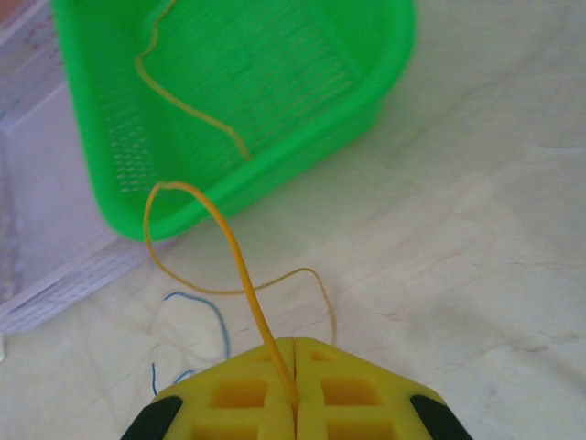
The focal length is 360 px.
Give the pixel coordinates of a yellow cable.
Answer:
(240,266)

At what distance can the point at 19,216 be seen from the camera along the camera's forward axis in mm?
474

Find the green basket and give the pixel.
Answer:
(275,179)

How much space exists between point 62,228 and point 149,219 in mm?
246

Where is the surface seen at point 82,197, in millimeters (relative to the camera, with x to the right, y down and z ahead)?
(-249, -29, 433)

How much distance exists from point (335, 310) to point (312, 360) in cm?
21.6

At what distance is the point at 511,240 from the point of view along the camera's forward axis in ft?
0.82

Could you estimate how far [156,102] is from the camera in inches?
15.46

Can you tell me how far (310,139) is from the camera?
0.719 feet

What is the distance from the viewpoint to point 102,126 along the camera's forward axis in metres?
0.31

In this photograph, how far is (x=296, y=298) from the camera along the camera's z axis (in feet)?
0.99

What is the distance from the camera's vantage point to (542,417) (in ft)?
0.73

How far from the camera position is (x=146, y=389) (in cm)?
34.1

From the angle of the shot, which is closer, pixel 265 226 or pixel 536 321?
pixel 536 321

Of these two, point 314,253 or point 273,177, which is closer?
point 273,177

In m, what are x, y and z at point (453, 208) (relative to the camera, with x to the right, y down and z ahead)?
(0.124, -0.010, 0.269)

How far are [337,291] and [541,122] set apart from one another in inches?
7.69

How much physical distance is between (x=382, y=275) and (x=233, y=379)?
0.22m

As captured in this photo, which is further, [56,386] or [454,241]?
[56,386]
